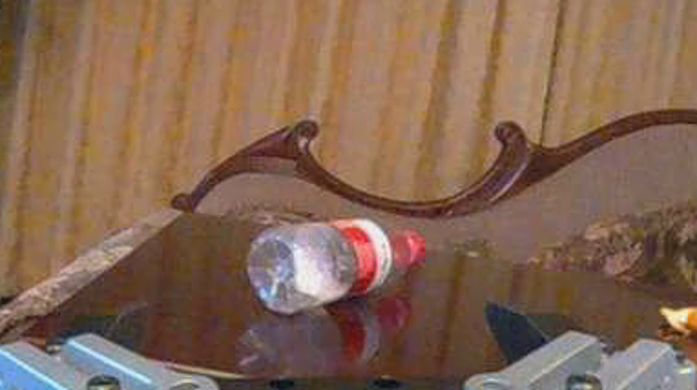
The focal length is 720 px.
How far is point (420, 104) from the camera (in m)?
2.470
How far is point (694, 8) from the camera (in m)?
2.424
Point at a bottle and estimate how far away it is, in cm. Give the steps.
Position in the image: (305, 266)
Opposite edges: (332, 223), (338, 299)
Apparent size = √((338 - 332)² + (299 - 223)²) = 76 px
Physical size ≈ 5.9 cm
Depth = focal length · physical size / apparent size = 720 · 5.9 / 76 = 55.9 cm
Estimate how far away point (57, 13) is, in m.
2.517
